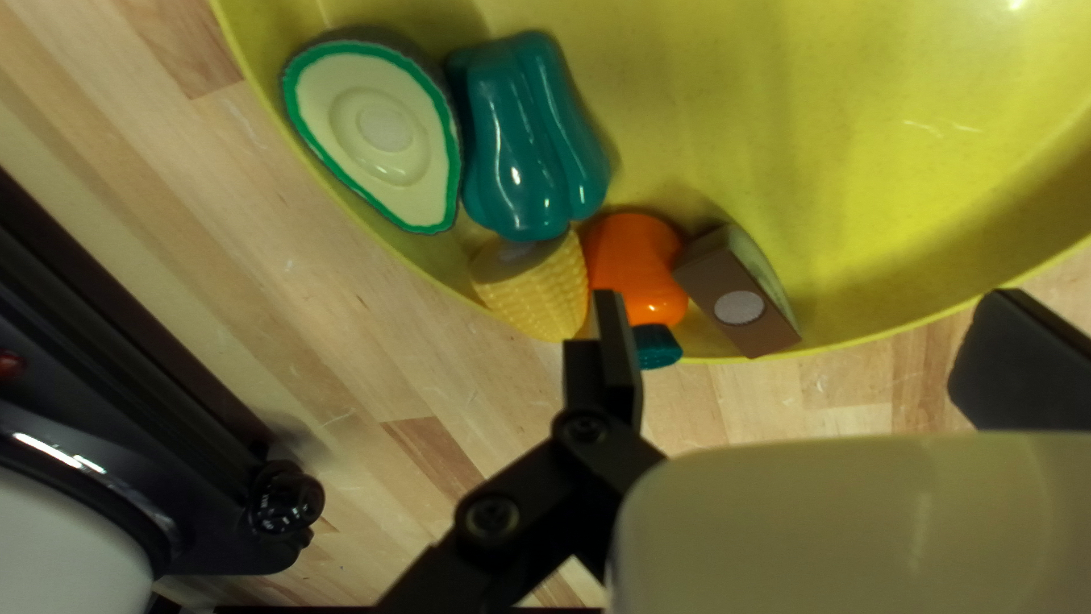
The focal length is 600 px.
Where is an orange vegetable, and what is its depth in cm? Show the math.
Position in the image: (637, 264)
Endpoints: (628, 212), (640, 324)
Apparent span = √((640 − 628)² + (324 − 212)²) = 113 px
Actual span ≈ 3.7 cm
Depth = focal length × actual span / apparent span = 600 × 3.7 / 113 = 19.6 cm
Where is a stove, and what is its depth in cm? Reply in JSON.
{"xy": [227, 501], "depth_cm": 29.2}
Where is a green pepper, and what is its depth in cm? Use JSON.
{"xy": [528, 141], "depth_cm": 17.0}
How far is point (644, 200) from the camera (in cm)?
20.1
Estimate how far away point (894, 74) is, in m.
0.163
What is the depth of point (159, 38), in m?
0.187
